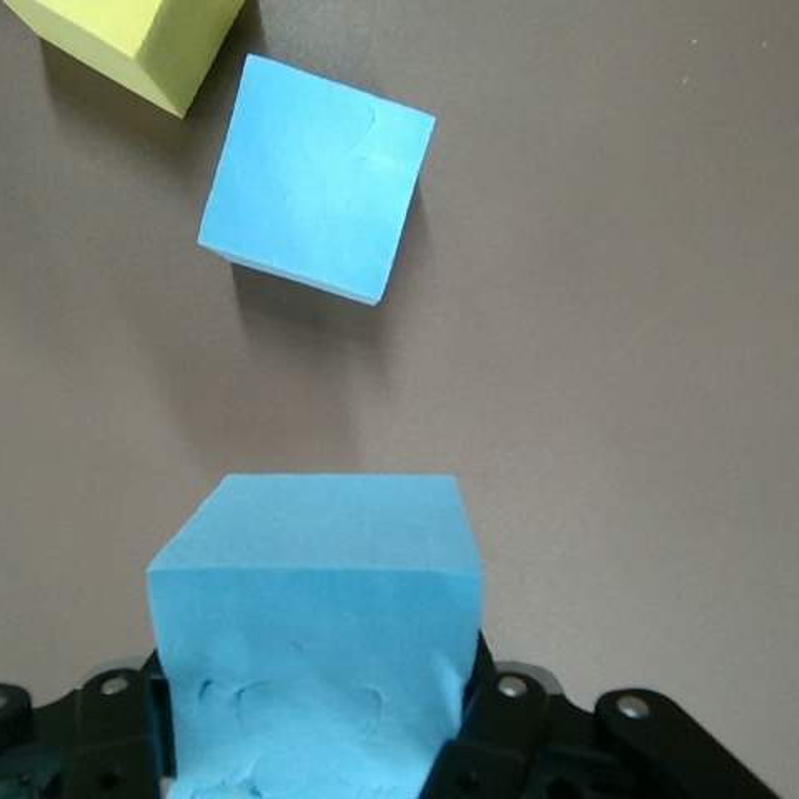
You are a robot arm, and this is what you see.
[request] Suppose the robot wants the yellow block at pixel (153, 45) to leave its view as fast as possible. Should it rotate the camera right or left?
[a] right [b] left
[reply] a
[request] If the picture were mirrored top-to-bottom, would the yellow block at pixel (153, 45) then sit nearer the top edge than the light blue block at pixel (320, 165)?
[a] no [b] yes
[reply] a
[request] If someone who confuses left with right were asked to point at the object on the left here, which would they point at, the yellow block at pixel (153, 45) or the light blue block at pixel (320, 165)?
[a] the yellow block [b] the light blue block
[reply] b
